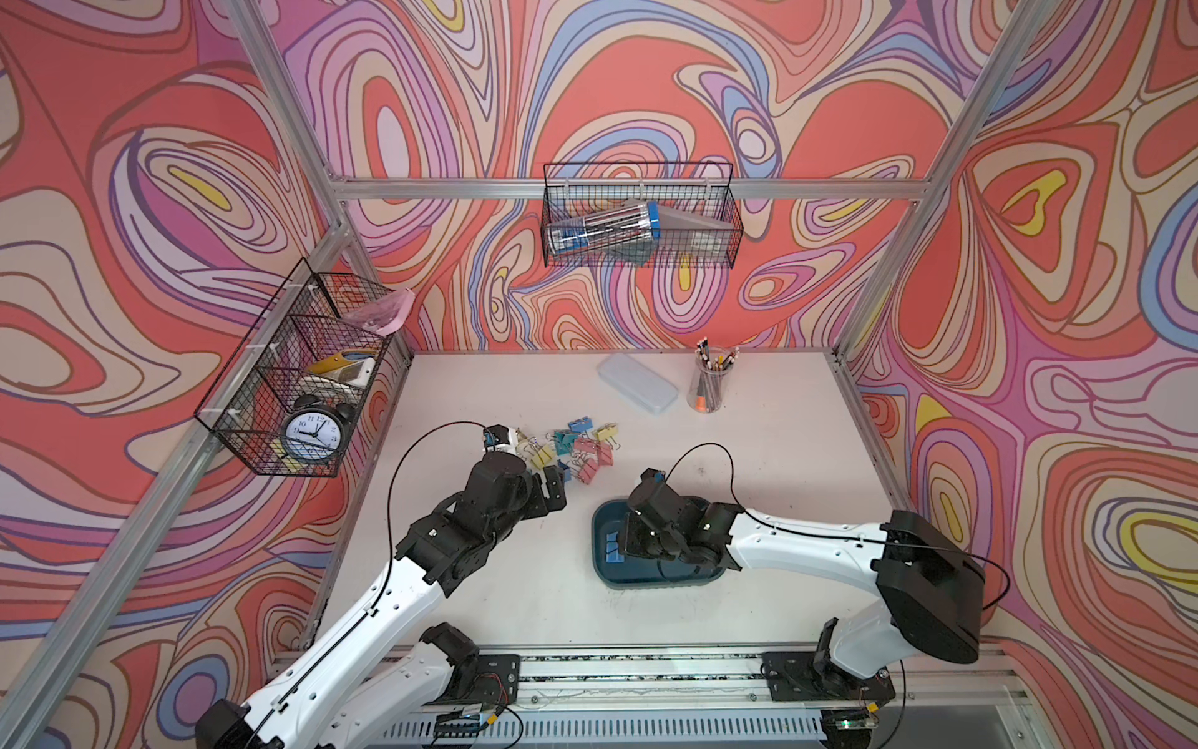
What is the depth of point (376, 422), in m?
1.13
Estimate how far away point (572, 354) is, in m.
1.26
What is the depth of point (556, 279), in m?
1.10
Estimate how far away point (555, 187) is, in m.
0.89
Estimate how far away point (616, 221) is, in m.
0.82
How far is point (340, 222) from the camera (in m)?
0.94
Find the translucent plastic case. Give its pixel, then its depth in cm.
(641, 384), 113.8 cm
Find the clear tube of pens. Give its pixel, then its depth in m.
(641, 222), 0.794 m
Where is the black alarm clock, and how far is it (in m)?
(313, 433), 0.687 m
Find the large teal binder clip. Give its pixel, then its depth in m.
(564, 442), 1.015 m
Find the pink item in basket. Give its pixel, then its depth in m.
(384, 316), 0.785 m
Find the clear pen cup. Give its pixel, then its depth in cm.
(713, 366), 97.4 cm
